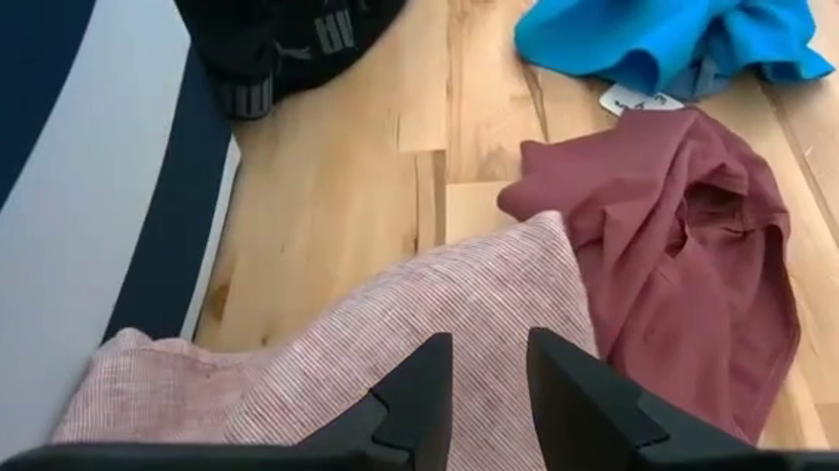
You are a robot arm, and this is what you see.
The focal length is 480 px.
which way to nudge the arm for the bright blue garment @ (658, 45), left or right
Right
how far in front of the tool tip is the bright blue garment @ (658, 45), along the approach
22.5cm
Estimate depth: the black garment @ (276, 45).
33.2cm
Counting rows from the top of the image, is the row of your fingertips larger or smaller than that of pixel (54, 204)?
Larger
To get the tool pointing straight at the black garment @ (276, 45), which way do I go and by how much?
Left by 13.2cm, up by 9.0cm
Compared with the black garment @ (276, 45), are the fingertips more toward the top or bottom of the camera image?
Bottom
